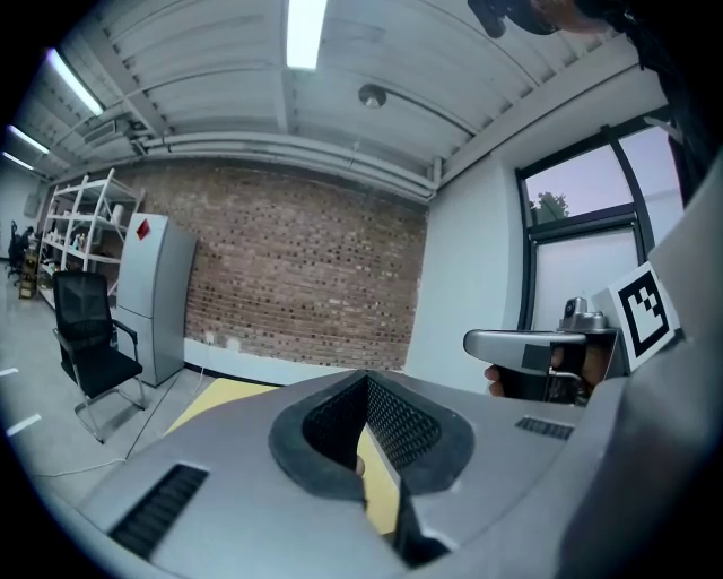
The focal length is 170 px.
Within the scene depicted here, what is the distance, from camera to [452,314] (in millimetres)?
1432

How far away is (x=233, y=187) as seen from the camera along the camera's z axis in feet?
4.641

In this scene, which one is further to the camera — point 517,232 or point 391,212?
point 391,212

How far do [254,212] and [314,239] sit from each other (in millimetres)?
702

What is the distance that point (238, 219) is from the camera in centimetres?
145.2

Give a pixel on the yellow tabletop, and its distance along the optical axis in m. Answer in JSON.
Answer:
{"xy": [231, 395], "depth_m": 0.463}

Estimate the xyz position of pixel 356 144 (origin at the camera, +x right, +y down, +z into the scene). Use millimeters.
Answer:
(-68, -1341, 1317)

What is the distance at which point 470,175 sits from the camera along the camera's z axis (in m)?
1.368

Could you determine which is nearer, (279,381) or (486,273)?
(486,273)

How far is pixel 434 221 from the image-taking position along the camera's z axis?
1.907 meters

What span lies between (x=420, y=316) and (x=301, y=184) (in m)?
1.983

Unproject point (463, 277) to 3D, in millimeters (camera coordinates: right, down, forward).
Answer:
(879, -86, 1372)

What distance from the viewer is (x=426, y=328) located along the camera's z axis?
1.748 m

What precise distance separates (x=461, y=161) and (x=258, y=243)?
2.189 metres

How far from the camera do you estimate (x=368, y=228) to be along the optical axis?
1.841m

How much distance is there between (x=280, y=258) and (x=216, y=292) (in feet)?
2.479

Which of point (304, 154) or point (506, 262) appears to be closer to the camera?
point (506, 262)

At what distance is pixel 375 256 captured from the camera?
73.26 inches
